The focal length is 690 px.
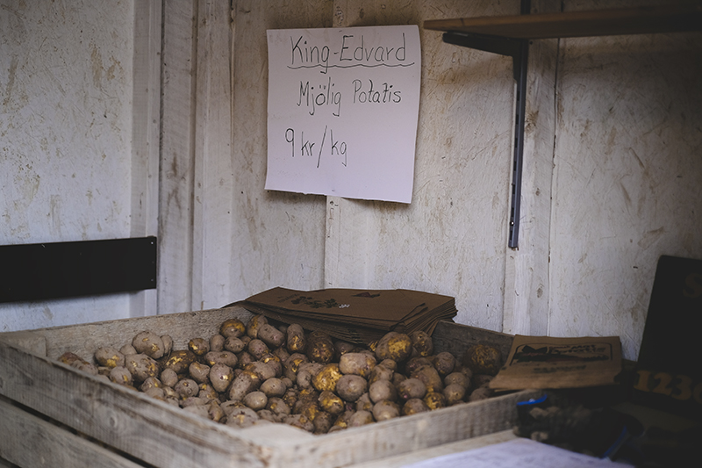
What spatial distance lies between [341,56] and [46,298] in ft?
6.62

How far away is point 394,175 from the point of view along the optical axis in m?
3.15

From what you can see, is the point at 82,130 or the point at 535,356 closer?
the point at 535,356

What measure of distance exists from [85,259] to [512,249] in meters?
2.36

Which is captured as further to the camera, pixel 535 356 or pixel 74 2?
pixel 74 2

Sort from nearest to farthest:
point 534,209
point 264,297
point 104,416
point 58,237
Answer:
1. point 104,416
2. point 534,209
3. point 264,297
4. point 58,237

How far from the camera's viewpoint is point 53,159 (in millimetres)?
3738

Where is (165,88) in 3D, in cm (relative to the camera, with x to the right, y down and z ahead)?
(-108, -85, 401)

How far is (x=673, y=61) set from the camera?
235 cm

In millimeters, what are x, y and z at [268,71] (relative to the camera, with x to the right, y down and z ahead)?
(-436, -863, 3666)

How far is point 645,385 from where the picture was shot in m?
2.16

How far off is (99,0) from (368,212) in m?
2.01

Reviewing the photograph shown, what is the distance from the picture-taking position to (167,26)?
157 inches

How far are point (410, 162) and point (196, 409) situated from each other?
1477mm

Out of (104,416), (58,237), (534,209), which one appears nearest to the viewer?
(104,416)

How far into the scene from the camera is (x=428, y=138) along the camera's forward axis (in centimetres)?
309

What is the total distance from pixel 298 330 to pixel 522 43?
1.45 m

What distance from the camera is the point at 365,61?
3.24m

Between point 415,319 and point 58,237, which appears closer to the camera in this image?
point 415,319

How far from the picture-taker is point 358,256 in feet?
11.0

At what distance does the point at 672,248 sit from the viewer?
2375mm

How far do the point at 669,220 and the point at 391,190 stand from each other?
1213 millimetres

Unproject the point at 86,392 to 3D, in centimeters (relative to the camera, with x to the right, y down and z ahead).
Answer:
(-80, 48, 208)
